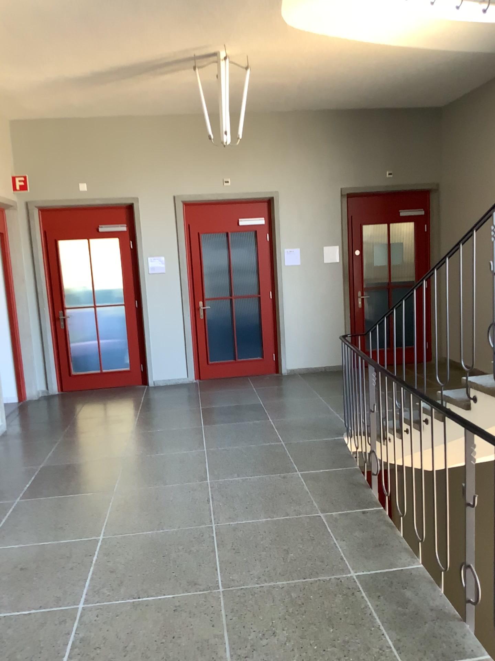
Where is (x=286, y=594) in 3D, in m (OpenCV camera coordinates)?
(0.19, 1.31, 2.66)

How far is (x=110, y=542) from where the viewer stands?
10.6 ft

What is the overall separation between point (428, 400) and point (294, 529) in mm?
1111

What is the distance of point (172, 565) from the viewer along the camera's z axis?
2.96 metres

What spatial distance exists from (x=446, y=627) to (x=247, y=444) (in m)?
2.61

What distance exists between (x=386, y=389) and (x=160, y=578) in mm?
1866

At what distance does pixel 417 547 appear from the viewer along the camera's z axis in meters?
2.86

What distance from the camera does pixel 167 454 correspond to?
465 centimetres

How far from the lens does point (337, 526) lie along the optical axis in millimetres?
3293

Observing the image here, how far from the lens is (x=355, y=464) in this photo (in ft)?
13.7

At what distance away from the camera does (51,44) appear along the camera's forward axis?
439 centimetres

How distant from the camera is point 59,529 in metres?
3.42

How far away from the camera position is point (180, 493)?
3863mm

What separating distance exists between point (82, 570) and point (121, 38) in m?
3.88

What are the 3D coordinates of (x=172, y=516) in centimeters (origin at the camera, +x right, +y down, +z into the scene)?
(-47, 124, 352)

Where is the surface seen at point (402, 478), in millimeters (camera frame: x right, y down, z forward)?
(892, 883, 3133)
